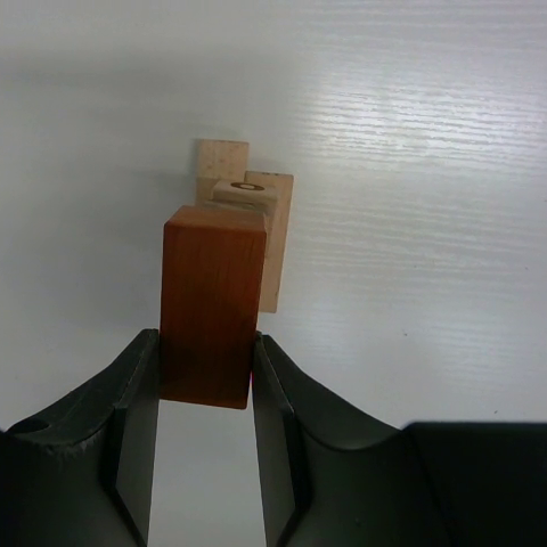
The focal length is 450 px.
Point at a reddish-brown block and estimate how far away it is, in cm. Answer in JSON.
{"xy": [212, 245], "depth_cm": 12.9}
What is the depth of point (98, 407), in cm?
8.4
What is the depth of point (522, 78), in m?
0.21
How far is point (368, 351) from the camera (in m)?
0.26
